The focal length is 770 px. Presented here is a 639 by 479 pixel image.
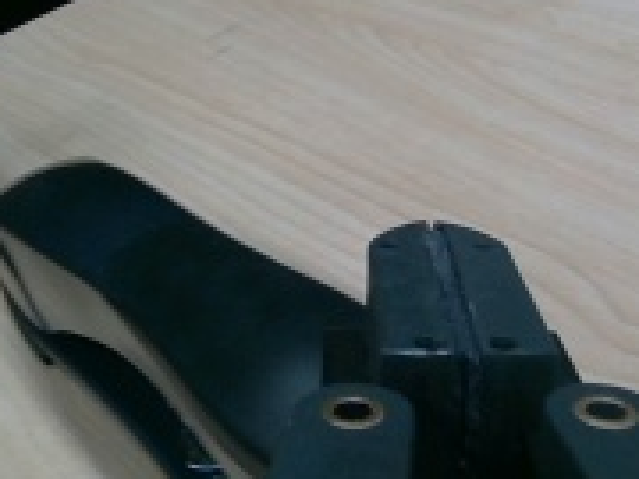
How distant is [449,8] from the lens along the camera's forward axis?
0.435 metres

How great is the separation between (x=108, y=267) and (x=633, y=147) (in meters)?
0.213

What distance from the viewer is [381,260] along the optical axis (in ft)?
0.315

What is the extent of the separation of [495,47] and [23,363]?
26.8 cm

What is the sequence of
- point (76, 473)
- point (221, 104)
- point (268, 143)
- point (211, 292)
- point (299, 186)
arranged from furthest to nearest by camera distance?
point (221, 104) > point (268, 143) > point (299, 186) > point (76, 473) > point (211, 292)

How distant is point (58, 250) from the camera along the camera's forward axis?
9.69 inches

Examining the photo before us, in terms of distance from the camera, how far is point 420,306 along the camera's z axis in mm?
85

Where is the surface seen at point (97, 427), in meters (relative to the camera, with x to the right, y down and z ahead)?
(-0.072, 0.062, 0.258)

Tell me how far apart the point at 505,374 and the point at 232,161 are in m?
0.296

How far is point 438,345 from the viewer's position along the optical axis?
0.077m

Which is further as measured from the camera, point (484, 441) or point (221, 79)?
point (221, 79)

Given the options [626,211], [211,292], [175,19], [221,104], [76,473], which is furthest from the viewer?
[175,19]

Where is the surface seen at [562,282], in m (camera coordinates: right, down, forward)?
(0.085, 0.015, 0.264)

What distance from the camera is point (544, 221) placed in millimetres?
289

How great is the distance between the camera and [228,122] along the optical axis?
0.389 meters

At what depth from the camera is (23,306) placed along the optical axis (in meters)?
0.285

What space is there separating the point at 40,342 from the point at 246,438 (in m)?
0.132

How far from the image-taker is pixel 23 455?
0.255 m

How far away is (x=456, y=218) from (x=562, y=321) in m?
0.066

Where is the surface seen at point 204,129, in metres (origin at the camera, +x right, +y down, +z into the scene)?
(-0.057, -0.055, 0.388)

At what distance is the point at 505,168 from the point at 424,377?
25.5cm

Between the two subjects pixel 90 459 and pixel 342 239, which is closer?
pixel 90 459

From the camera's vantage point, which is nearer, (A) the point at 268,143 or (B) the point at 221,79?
(A) the point at 268,143
